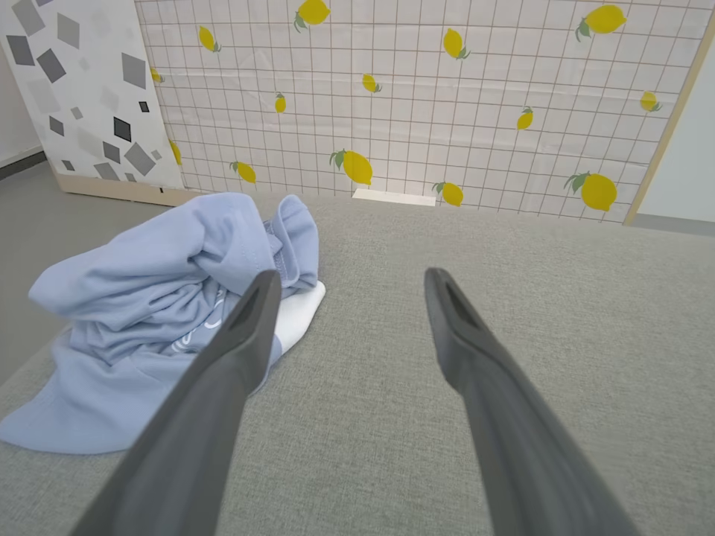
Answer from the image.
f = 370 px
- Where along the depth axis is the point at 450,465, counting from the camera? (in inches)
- 8.1 inches.
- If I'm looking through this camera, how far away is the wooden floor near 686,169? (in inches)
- The camera can't see the wooden floor from here.
